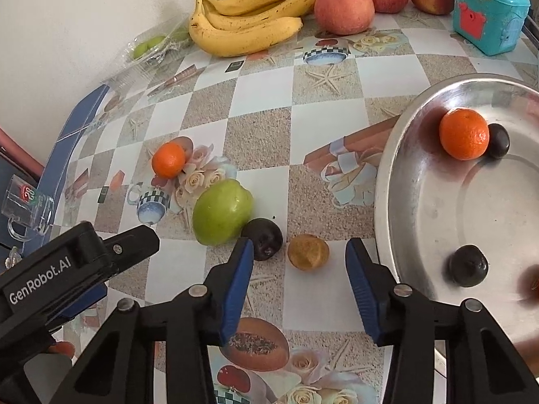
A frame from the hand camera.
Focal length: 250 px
what's the camera-frame offset from the dark plum at (467,264) to the steel bowl at (436,204) (left/right, up/down, forward/back)? Measure in cm. No need to be exact. Count left and down and forward as positive. Format: JSON
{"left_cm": 0, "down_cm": -3, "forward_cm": 4}
is a 5 centimeters opening between the fingers wide enough for the small brown fruit at (308,251)? Format: JSON
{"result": true}
quick one: does the small brown fruit at (308,251) move right or left to get to the dark plum? Format: JSON
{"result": "right"}
